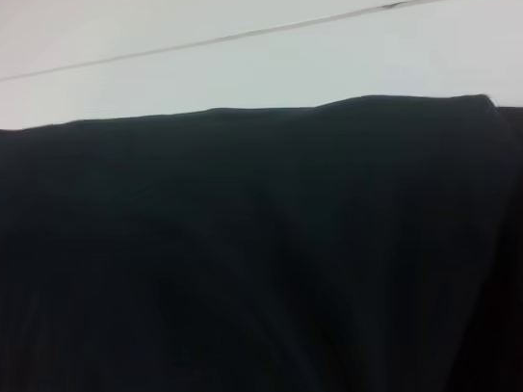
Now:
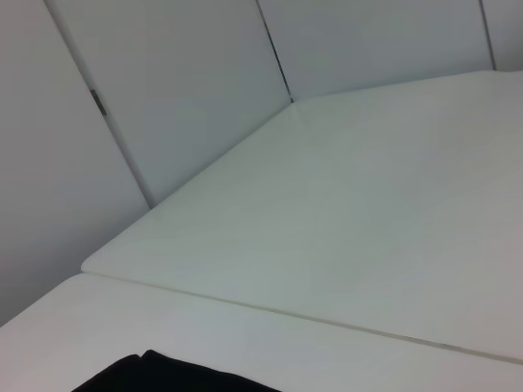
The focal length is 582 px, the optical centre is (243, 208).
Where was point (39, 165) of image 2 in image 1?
out of view
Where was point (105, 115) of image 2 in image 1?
out of view
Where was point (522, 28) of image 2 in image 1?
out of view
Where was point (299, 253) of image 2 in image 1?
[126, 6]
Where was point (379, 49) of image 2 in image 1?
out of view
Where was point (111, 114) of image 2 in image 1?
out of view
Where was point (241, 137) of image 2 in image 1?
out of view
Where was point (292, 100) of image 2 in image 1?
out of view
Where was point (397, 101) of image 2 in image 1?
out of view
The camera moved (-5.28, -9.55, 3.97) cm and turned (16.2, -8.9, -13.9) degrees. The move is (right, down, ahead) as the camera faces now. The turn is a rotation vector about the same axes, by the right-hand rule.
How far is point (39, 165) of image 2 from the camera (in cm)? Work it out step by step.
Match in image 1: out of view, so can't triangulate
Depth ≈ 88.3 cm
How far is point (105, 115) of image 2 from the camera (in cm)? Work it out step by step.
Match in image 1: out of view, so can't triangulate
Depth ≈ 92.4 cm
